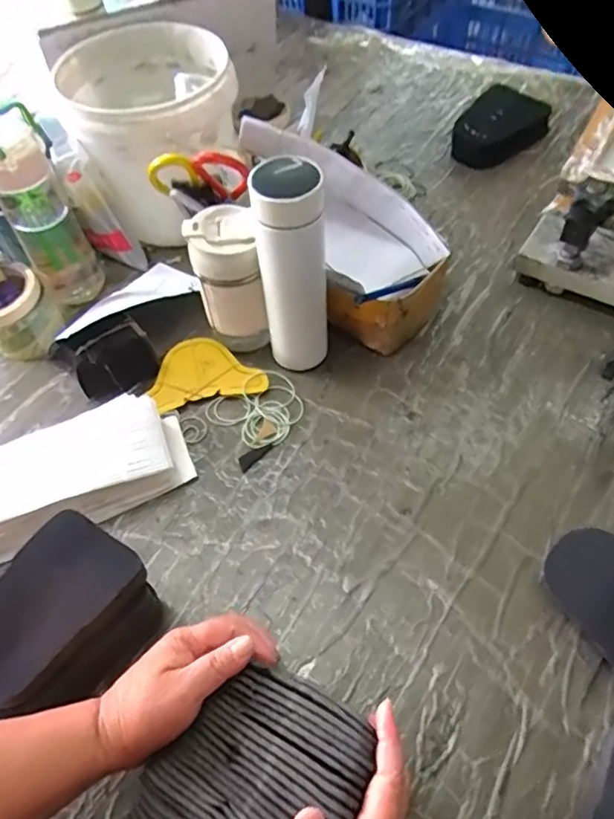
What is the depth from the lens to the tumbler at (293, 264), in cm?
56.0
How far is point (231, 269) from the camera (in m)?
0.576
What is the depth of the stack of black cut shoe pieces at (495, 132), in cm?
84.4
